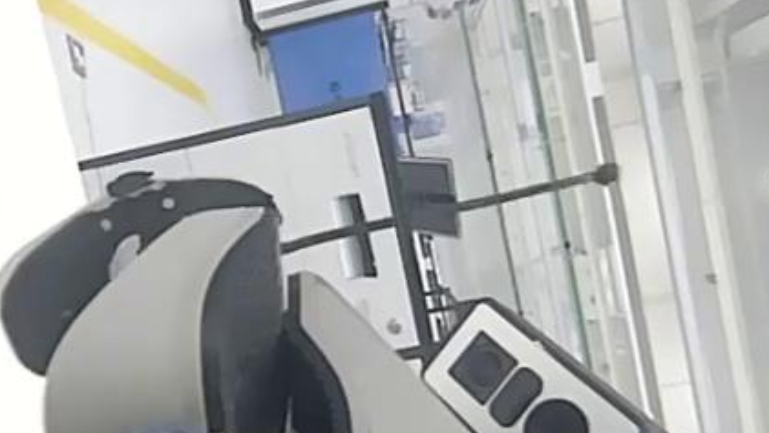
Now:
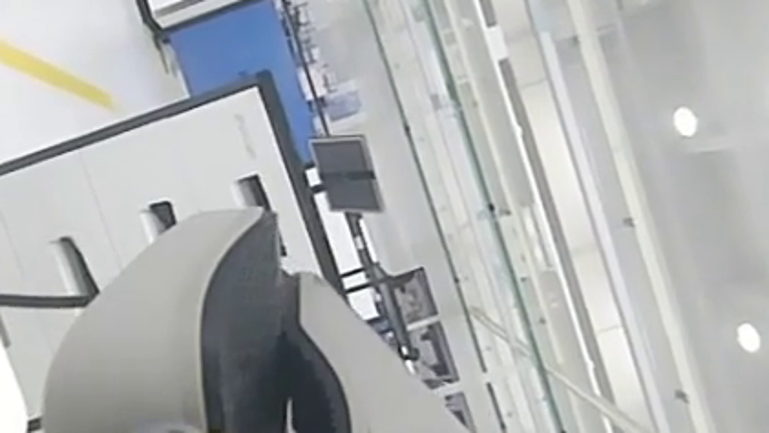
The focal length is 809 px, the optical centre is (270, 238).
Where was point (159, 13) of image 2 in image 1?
[261, 16]
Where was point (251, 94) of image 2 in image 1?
[362, 112]
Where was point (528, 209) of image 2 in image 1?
[605, 251]
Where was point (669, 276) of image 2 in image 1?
[746, 340]
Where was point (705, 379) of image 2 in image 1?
out of view
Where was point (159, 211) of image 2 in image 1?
hidden
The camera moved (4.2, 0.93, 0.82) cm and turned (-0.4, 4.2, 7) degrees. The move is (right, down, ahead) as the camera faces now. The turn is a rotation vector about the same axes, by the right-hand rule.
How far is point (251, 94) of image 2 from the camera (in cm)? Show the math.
Same point in image 1: (362, 112)
Lens distortion: small
Without the rotation = (362, 112) rotated by (0.4, -4.2, -7) degrees = (286, 100)
Parallax in x = 286 - 251 = 35 px
Pixels from centre = 286 - 270 = 16 px
Depth = (focal length * move right - pixels from centre * move ahead) / parallax = (809 * 4.2 - 16 * 0.82) / 35 = (3397.8 - 13.12) / 35 = 3384.68 / 35 = 96.7 cm
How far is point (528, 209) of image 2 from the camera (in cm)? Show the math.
Same point in image 1: (605, 251)
Lens distortion: small
Without the rotation = (605, 251) rotated by (0.4, -4.2, -7) degrees = (536, 209)
Parallax in x = 536 - 528 = 8 px, too small to triangulate
Depth by eye ≈ 453.2 cm
